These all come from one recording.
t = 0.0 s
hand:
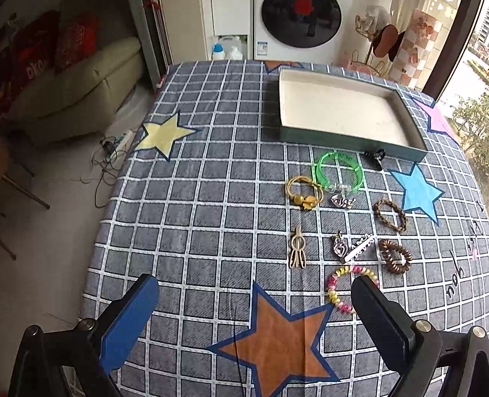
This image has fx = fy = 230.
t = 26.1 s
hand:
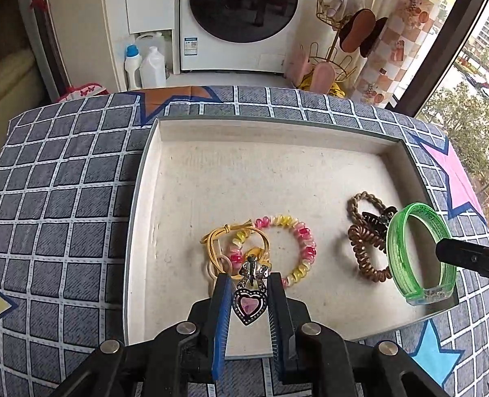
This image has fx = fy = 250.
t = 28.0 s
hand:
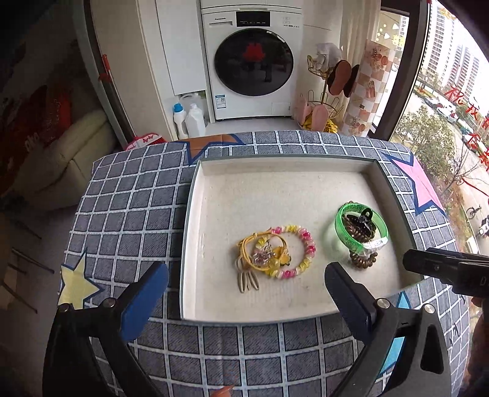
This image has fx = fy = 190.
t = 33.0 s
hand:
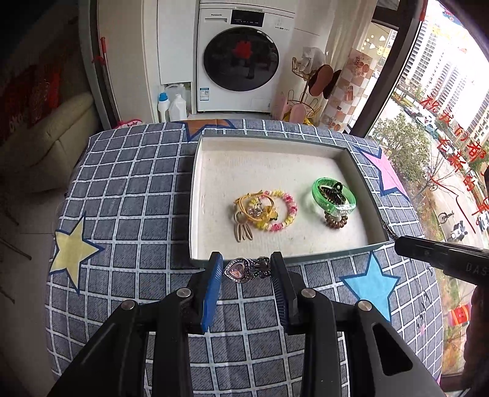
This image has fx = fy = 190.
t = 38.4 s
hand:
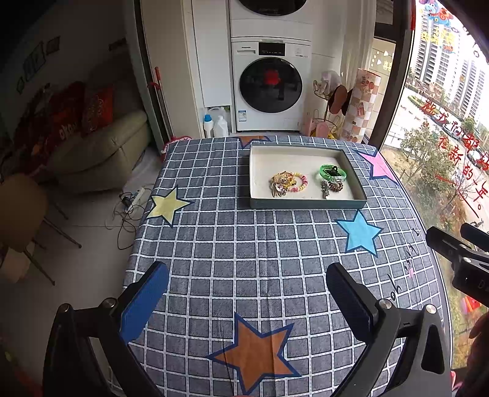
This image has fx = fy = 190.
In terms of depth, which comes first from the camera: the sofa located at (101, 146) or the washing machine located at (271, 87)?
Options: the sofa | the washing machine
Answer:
the sofa
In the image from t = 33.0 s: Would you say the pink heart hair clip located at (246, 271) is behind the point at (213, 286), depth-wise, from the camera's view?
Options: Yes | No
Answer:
Yes
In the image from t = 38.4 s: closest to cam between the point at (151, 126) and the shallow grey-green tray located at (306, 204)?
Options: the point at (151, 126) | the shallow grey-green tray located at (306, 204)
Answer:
the shallow grey-green tray located at (306, 204)
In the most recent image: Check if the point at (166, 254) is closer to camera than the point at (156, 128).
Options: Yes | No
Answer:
Yes
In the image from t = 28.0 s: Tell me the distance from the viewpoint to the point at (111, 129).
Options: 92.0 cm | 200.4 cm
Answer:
92.0 cm
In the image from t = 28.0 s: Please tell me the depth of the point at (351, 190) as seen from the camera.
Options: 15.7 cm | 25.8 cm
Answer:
25.8 cm
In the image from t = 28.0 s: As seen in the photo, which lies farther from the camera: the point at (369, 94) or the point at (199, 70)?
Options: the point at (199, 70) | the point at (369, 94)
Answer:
the point at (199, 70)
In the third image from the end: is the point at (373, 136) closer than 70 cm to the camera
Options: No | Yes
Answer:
No
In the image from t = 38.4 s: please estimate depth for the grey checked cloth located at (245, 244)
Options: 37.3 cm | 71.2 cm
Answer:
37.3 cm
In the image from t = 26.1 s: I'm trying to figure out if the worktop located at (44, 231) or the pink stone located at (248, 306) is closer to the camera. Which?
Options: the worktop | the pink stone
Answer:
the pink stone
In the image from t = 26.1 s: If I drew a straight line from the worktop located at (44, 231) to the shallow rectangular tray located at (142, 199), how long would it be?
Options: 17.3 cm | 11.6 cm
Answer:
11.6 cm
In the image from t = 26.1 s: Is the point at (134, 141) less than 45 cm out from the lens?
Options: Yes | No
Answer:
Yes
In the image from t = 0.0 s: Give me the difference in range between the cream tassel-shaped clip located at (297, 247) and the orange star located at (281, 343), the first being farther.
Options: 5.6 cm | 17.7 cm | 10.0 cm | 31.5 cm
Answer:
5.6 cm
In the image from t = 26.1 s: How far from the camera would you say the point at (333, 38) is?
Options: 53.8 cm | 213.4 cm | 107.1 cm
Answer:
107.1 cm
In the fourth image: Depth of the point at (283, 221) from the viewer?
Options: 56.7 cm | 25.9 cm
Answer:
25.9 cm
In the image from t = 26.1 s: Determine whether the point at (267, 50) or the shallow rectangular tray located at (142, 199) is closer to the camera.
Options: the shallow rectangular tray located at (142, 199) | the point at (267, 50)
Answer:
the shallow rectangular tray located at (142, 199)
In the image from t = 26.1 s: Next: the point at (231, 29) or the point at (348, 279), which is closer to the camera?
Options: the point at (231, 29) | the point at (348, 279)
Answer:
the point at (348, 279)
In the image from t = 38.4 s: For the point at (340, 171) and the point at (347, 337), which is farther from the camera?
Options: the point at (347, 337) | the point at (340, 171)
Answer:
the point at (340, 171)
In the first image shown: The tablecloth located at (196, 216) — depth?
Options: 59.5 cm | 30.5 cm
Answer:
30.5 cm
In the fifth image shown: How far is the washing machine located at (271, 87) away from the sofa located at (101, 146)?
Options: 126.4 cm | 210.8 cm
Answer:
126.4 cm
